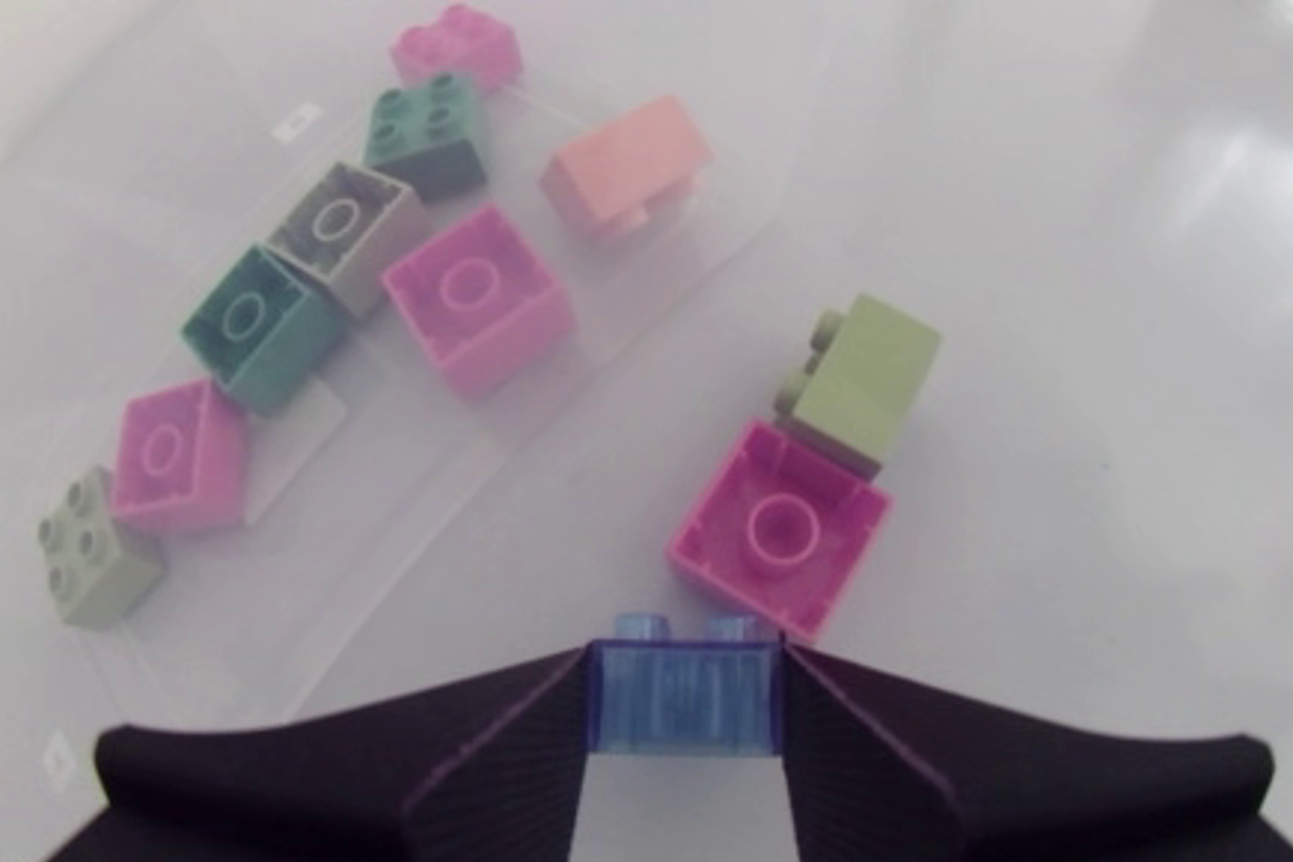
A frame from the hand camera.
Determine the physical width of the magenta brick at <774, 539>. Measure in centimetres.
3.2 cm
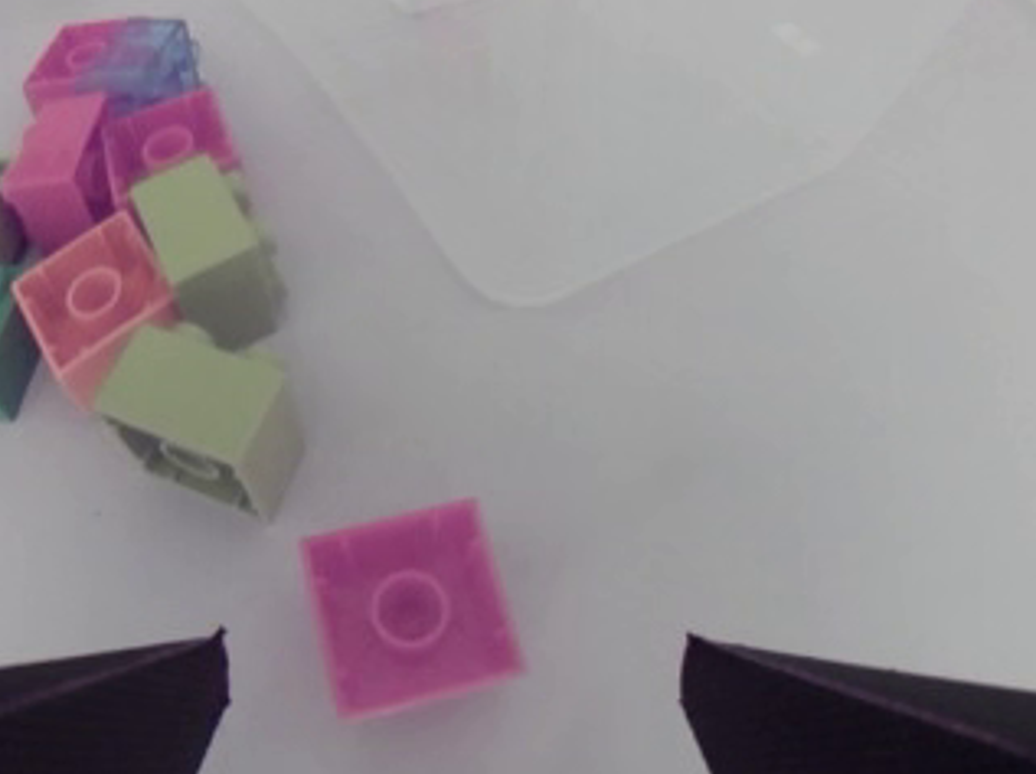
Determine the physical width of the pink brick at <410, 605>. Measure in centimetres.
3.1 cm
